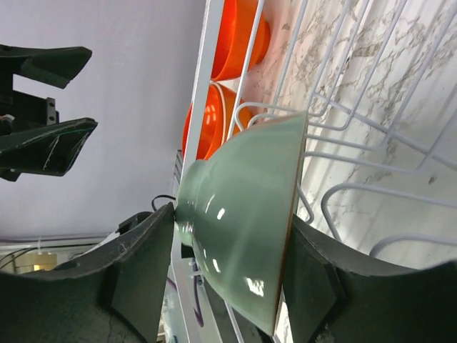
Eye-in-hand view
Relative to my fingers, the orange bowl near (238, 13) is on my right.
Measured sideways from the fingers, the position of the rack near (368, 66) is 0.108 m right.
The image puts the rack near (368, 66) at a depth of 0.205 m.
Ignoring sideways offset, the orange bowl near (238, 13) is ahead of the fingertips along the approach axis by 0.232 m.
